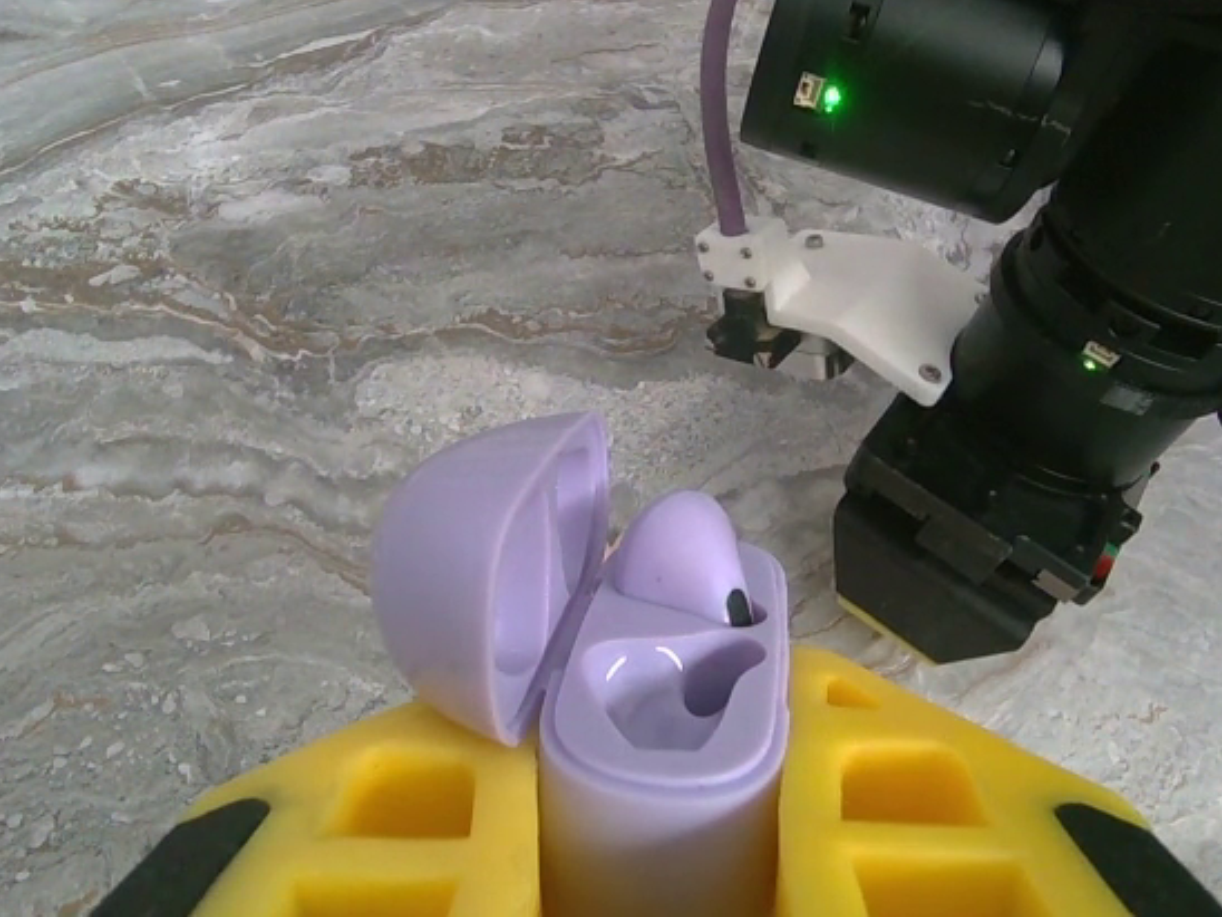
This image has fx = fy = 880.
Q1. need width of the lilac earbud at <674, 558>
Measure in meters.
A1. 0.012 m.

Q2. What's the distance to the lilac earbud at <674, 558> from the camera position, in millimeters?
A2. 85 mm.

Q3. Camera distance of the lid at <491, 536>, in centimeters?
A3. 6.8 cm.

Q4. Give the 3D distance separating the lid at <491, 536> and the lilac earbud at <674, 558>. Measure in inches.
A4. 0.9 in.

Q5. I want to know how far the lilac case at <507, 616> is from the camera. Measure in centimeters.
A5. 7.2 cm.

